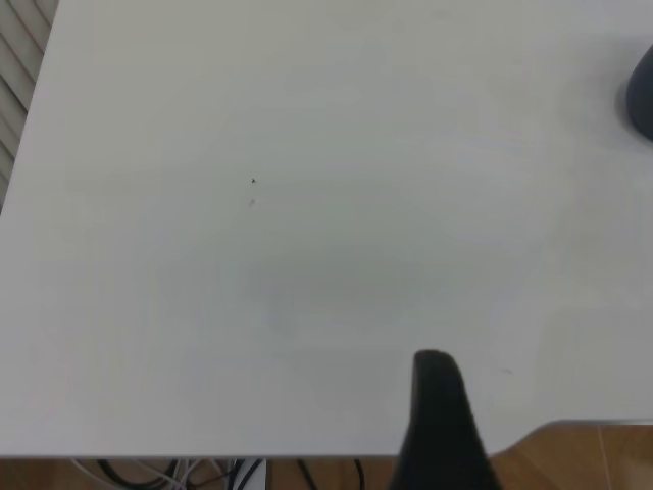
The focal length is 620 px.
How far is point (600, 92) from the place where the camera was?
582 mm

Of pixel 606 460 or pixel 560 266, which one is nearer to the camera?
pixel 560 266

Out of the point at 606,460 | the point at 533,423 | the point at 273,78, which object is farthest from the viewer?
the point at 606,460

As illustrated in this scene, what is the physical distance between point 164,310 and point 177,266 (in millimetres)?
39

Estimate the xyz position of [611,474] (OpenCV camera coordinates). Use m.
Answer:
(0.576, 0.460, 1.307)

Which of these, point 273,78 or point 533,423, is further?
point 273,78

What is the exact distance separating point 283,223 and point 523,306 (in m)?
0.207

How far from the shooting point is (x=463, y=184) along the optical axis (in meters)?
0.542

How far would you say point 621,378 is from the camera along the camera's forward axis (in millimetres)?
463

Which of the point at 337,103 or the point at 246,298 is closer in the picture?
the point at 246,298

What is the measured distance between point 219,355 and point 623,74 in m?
0.449

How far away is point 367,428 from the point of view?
1.473 ft

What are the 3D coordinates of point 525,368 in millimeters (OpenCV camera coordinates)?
(143, 86, 469)

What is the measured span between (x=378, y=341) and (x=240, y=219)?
15.8 cm

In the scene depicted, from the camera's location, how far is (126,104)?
0.590 m

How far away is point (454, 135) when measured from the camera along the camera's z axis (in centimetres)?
56.5

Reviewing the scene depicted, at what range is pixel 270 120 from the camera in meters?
0.578

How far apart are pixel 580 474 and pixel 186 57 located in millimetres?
1156

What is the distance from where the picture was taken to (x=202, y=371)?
1.557ft

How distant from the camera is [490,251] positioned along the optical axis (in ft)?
1.680

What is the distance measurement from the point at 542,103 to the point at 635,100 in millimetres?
78

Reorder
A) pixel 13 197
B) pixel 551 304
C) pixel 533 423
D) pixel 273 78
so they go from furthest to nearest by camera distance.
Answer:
pixel 273 78 > pixel 13 197 > pixel 551 304 > pixel 533 423

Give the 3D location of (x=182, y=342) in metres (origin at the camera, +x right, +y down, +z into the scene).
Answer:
(-0.117, 0.070, 0.485)
